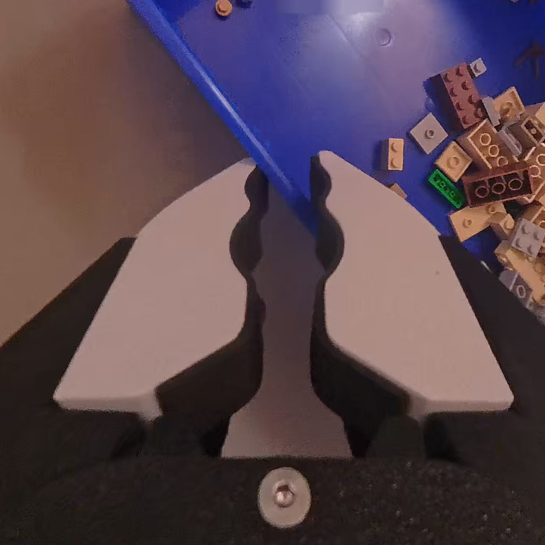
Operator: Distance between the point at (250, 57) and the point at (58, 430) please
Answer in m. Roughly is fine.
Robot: 0.19
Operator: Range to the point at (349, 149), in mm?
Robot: 219
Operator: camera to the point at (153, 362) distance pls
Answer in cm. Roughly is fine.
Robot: 7
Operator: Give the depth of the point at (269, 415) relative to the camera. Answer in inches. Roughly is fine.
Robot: 10
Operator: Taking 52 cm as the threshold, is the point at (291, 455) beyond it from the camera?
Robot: no
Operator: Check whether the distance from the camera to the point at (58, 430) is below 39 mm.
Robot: no
